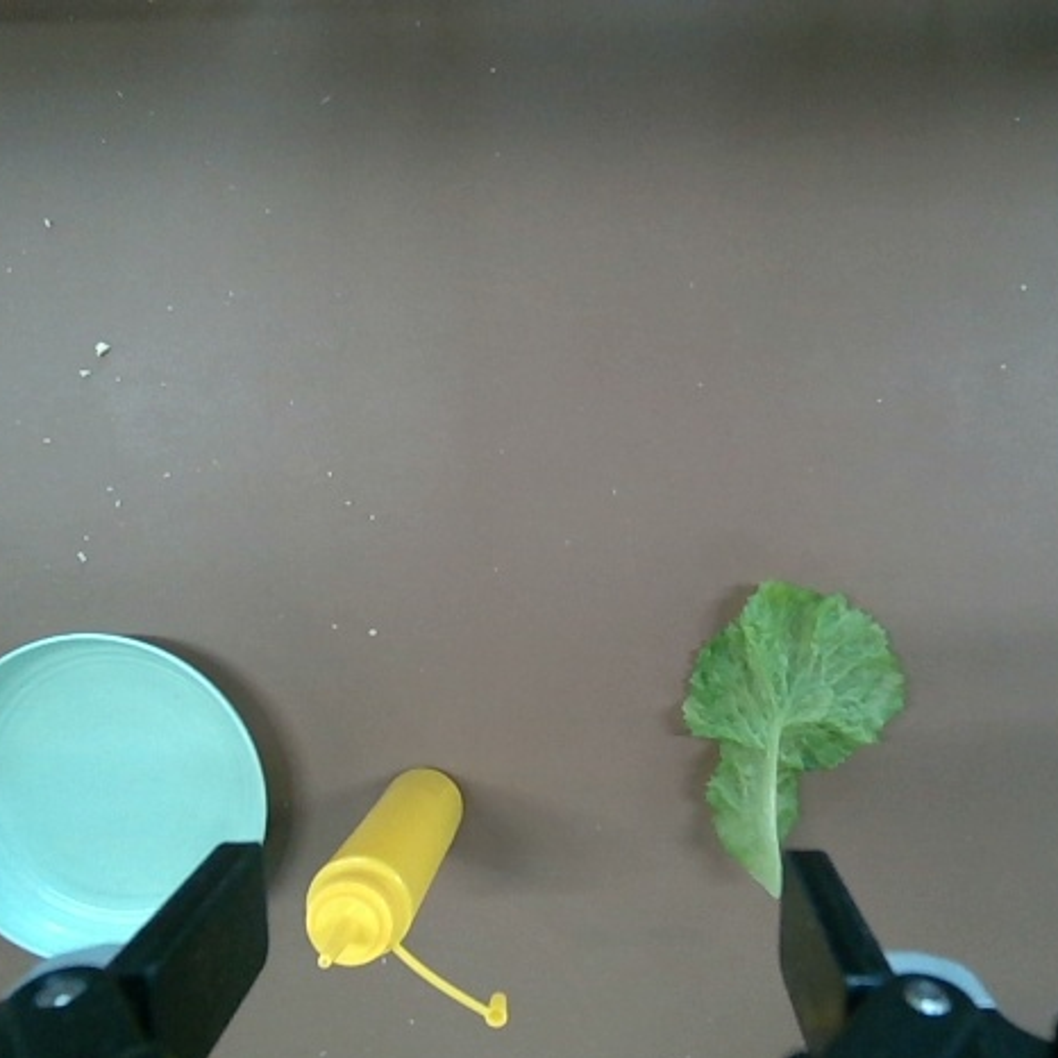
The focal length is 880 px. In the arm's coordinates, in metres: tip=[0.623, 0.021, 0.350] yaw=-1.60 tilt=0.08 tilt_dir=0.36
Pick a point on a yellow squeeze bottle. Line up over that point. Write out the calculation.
Yellow squeeze bottle: at (387, 863)
Going straight down, the gripper lands at: (585, 627)
Offset right in the picture ~ -0.087 m
Offset up in the picture ~ -0.091 m
Picture right, in the arm's axes = (cos(yaw), sin(yaw)) = (cos(-1.60), sin(-1.60)) = (-0.029, -1.000)
Picture up, in the arm's axes = (-sin(yaw), cos(yaw)) = (1.000, -0.029)
Move = offset right * picture right + offset up * picture up = -0.087 * (-0.029, -1.000) + (-0.091) * (1.000, -0.029) = (-0.088, 0.090) m
Goal = tip + move = (0.623, 0.021) + (-0.088, 0.090) = (0.535, 0.111) m
Distance to move = sqrt((-0.088)**2 + 0.090**2) = 0.126 m
Lined up before the move (within 0.02 m)? 0.126 >= 0.02, so no
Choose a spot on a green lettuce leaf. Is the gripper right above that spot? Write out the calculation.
Green lettuce leaf: at (788, 702)
Going straight down, the gripper lands at: (585, 627)
Offset right in the picture ~ 0.114 m
Offset up in the picture ~ -0.042 m
Picture right, in the arm's axes = (cos(yaw), sin(yaw)) = (cos(-1.60), sin(-1.60)) = (-0.029, -1.000)
Picture up, in the arm's axes = (-sin(yaw), cos(yaw)) = (1.000, -0.029)
Move = offset right * picture right + offset up * picture up = 0.114 * (-0.029, -1.000) + (-0.042) * (1.000, -0.029) = (-0.045, -0.113) m
Goal = tip + move = (0.623, 0.021) + (-0.045, -0.113) = (0.578, -0.092) m
Distance to move = sqrt((-0.045)**2 + (-0.113)**2) = 0.122 m
Lined up (within 0.02 m)? 0.122 >= 0.02, so no
